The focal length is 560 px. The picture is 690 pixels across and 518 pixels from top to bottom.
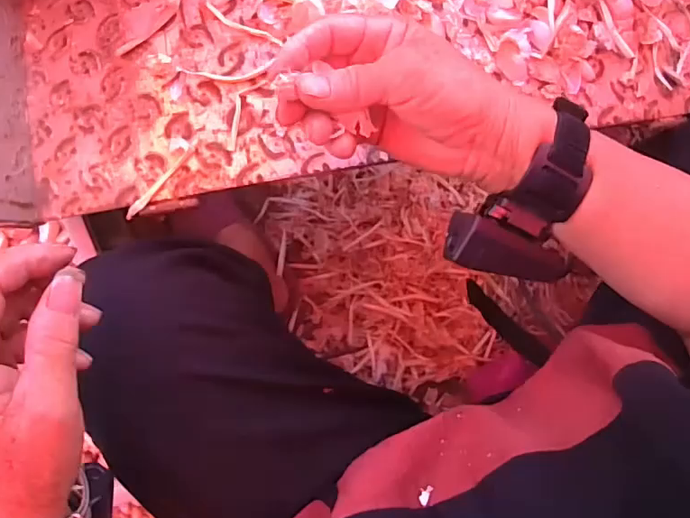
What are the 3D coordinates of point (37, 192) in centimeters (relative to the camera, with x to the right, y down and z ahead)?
(-24.7, -5.0, 39.8)

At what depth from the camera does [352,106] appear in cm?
27.0

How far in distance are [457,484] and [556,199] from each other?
16.8 cm

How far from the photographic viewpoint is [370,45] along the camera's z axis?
278mm

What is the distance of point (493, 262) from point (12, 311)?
0.253 meters

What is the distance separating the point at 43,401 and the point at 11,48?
0.336m

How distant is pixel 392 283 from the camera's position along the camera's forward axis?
718 millimetres

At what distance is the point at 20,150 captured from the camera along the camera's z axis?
38.0 cm

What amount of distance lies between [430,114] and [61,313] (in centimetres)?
19.2

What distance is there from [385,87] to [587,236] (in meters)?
0.138

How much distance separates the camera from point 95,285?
1.089 ft

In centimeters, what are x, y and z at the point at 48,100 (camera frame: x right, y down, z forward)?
(-24.3, -12.7, 39.7)

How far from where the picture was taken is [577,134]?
274mm

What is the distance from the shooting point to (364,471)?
31.1 centimetres

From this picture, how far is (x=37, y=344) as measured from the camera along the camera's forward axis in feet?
0.627

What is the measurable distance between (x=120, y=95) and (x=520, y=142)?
0.304 metres

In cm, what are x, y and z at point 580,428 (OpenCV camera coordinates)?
(13.2, 9.6, 28.1)

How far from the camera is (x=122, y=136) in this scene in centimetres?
40.0
